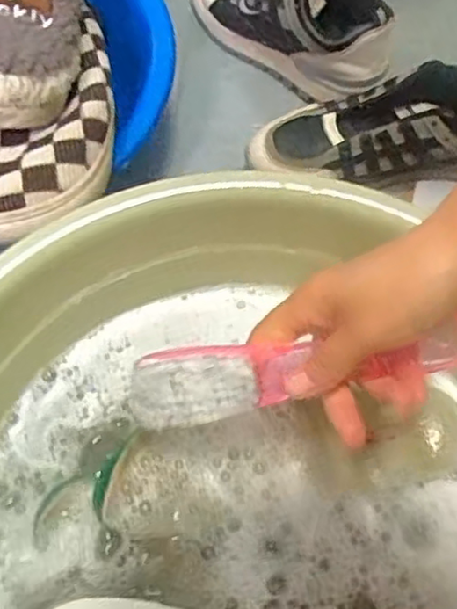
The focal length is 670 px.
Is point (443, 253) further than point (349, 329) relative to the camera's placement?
No

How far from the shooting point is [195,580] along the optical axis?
388mm

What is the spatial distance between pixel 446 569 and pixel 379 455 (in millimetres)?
74

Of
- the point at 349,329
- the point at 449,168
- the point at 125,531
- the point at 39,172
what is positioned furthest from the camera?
the point at 449,168

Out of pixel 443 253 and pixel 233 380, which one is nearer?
pixel 443 253

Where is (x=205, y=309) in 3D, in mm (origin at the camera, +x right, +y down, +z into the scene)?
(-16, 3, 464)

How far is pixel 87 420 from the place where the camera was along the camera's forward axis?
425 millimetres

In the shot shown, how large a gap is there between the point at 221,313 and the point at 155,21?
26.2 centimetres

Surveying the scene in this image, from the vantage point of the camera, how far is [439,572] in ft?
1.306

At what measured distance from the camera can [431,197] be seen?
561 millimetres

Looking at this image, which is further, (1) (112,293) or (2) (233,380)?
(1) (112,293)

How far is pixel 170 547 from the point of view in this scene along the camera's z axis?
394mm

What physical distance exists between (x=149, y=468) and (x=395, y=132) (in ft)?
1.053

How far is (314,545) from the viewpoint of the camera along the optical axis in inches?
15.78

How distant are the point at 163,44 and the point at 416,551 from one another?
42.4 centimetres

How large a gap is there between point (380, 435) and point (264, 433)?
2.96 inches

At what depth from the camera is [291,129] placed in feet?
1.830

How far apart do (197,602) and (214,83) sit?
457 mm

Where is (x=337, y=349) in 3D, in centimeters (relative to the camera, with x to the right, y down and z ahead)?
(5.5, 2.3, 33.7)

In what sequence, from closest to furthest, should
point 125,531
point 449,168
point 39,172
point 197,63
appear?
1. point 125,531
2. point 39,172
3. point 449,168
4. point 197,63

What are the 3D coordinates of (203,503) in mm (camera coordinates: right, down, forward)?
(-15, 119, 405)

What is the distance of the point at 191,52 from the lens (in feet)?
2.141

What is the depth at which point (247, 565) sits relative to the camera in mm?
392
